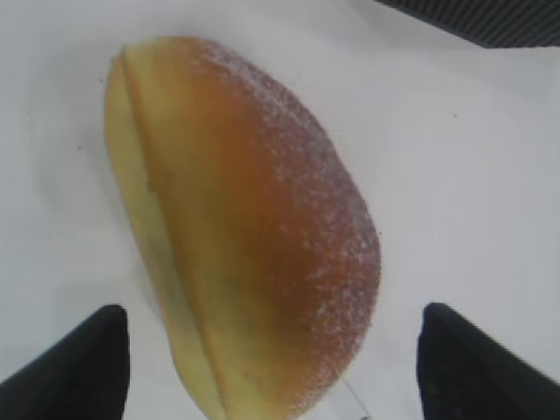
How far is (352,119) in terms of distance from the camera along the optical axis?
18.4 centimetres

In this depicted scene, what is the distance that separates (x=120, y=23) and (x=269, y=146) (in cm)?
6.9

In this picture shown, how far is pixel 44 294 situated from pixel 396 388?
0.14m

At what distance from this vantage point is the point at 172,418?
188 millimetres

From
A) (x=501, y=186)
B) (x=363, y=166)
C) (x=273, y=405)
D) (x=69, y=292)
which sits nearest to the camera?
(x=273, y=405)

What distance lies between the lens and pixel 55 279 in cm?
16.1

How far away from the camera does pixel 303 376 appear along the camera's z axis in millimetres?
134

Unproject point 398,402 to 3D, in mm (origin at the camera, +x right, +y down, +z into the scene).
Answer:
(50, 81, 223)

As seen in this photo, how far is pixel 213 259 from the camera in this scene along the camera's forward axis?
0.379 ft

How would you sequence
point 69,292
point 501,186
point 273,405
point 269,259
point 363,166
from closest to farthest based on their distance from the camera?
1. point 269,259
2. point 273,405
3. point 69,292
4. point 363,166
5. point 501,186

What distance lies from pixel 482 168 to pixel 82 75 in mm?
151

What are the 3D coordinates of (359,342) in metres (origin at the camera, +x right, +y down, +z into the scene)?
(0.021, 0.036, 0.142)

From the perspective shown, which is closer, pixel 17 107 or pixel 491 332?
pixel 17 107

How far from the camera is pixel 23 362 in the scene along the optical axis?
0.17 meters

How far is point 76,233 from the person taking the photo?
16.0 centimetres

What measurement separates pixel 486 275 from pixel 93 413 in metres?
0.18

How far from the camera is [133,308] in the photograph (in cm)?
17.3

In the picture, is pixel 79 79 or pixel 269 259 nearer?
pixel 269 259

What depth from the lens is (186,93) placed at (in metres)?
0.11

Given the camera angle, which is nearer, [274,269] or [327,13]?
[274,269]

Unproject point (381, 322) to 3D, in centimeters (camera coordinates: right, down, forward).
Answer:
(4.0, 4.5, 21.0)

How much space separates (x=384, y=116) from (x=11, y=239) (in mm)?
130

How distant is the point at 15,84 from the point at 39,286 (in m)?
0.06
